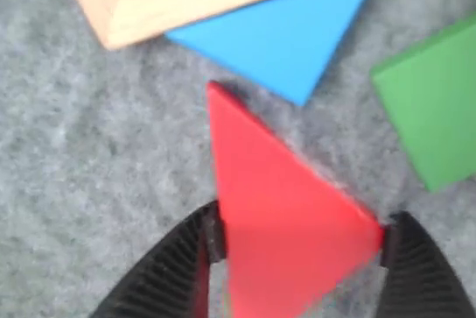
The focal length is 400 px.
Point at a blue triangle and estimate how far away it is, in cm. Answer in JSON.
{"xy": [278, 41], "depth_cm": 8.7}
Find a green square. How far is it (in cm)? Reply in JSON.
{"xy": [471, 96], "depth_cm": 9.3}
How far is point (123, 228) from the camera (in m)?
0.126
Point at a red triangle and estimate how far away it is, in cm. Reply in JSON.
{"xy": [298, 236], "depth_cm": 11.5}
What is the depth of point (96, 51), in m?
0.100
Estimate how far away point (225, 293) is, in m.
0.134
